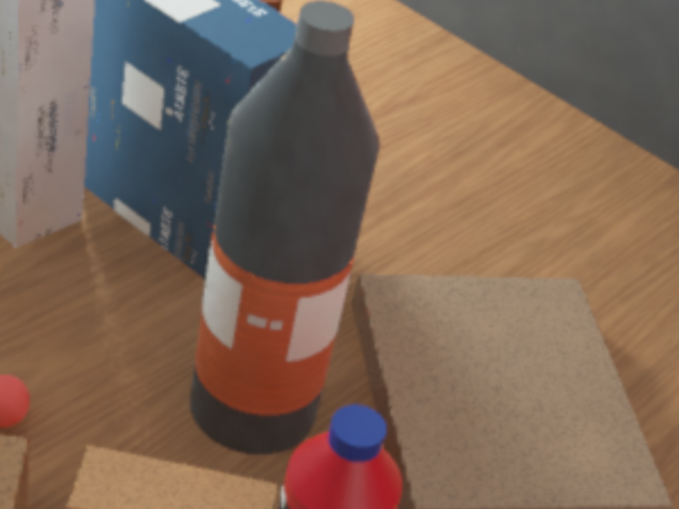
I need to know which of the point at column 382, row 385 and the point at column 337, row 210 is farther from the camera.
The point at column 382, row 385.
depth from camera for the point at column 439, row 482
Around 85.2cm.
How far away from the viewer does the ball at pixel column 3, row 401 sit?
Around 84.2cm.
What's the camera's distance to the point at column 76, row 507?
Around 74.2cm.
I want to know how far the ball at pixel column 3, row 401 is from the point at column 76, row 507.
Around 13.0cm.
